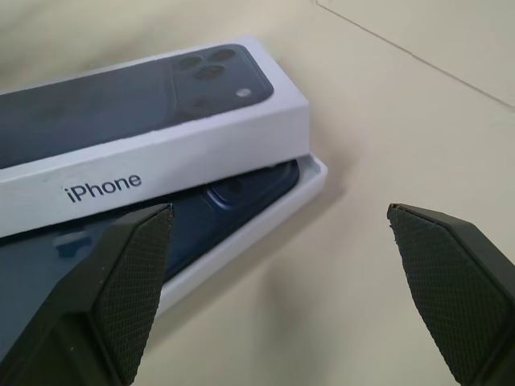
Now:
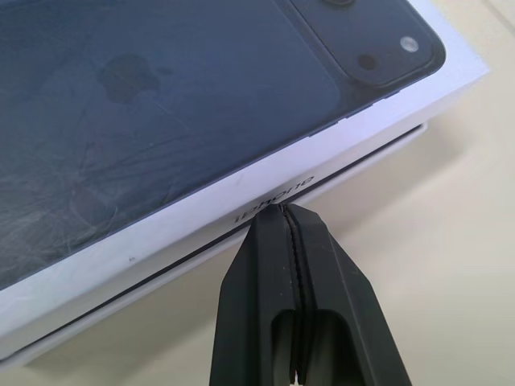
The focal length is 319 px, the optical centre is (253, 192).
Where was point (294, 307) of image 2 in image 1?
on the gripper
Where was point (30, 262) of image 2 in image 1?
out of view
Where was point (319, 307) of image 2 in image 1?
on the gripper
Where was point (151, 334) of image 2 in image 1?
out of view
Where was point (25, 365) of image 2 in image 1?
out of view
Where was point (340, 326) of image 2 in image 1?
on the gripper
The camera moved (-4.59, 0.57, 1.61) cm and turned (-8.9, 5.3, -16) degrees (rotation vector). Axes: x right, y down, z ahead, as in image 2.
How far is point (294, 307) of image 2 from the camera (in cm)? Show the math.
Same point in image 1: it moves with the camera, so can't triangulate
Depth by eye: about 5.8 cm
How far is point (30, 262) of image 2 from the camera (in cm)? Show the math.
Same point in image 1: out of view, so can't triangulate
Depth by eye: about 7.3 cm
